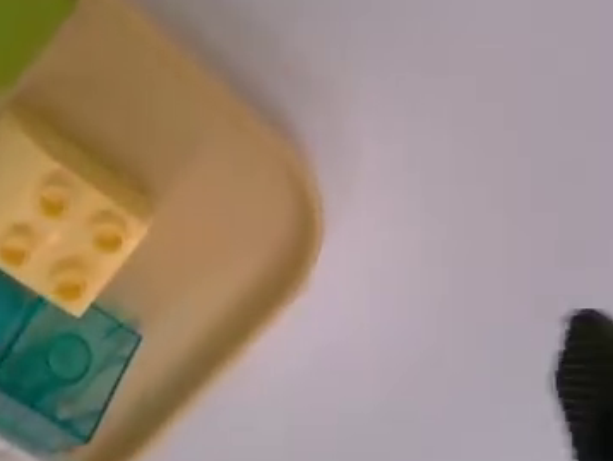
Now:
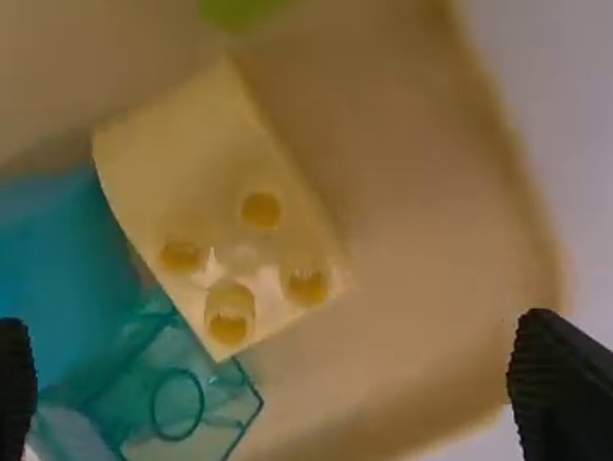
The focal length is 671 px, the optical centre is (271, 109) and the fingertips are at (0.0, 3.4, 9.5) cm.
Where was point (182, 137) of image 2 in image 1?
out of view
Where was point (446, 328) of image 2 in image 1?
[248, 230]
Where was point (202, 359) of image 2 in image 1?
[79, 321]
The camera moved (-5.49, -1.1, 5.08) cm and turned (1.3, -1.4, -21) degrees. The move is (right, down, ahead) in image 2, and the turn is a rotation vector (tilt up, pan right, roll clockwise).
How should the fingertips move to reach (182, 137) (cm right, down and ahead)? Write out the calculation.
In image 1: out of view, so can't triangulate
Depth by eye ≈ 12.5 cm
Right of the camera = (x - centre x) * depth / focal length = (182 - 271) * 12.5 / 671 = -1.7 cm
Down from the camera = (y - centre y) * depth / focal length = (137 - 109) * 12.5 / 671 = 0.5 cm
Offset = (right, down, depth) - fingertips = (-1.7, 0.5, 12.5) - (0.0, 3.4, 9.5) = (-1.7, -2.9, 3.0) cm
Between the fingers? no
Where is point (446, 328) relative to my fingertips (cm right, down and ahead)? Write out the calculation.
In image 1: (248, 230)
Lens distortion: small
Without the rotation = (248, 230) rotated by (-1.3, 1.4, 21) degrees = (219, 232)
Disparity in x = 219 - 446 = -227 px
Pixels from centre = 219 - 271 = -52 px
Depth = (focal length * move right - pixels from centre * move ahead) / disparity = (671 * (-5.49) - (-52) * 5.08) / (-227) = (-3683.79 - (-264.16)) / (-227) = -3419.63 / (-227) = 15.1 cm
Right of the camera = (x - centre x) * depth / focal length = (446 - 271) * 15.1 / 671 = 3.9 cm
Down from the camera = (y - centre y) * depth / focal length = (328 - 109) * 15.1 / 671 = 4.9 cm
Offset = (right, down, depth) - fingertips = (3.9, 4.9, 15.1) - (0.0, 3.4, 9.5) = (3.9, 1.5, 5.6) cm
Between the fingers? no
